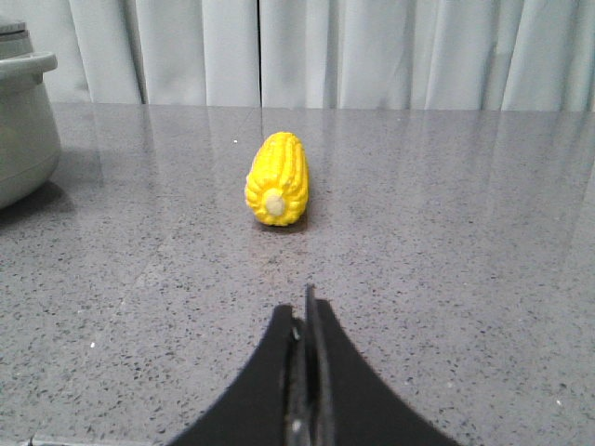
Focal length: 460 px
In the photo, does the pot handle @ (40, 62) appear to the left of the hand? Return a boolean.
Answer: true
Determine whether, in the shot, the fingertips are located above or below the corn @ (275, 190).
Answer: below
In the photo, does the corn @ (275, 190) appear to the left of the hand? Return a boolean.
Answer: true
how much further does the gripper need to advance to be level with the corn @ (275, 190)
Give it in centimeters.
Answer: 22.0 cm
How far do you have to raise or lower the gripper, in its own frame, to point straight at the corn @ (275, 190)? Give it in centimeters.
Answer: down by 3.2 cm
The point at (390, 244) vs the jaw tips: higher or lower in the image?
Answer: higher
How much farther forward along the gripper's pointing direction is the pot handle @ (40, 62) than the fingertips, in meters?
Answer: 0.247 m
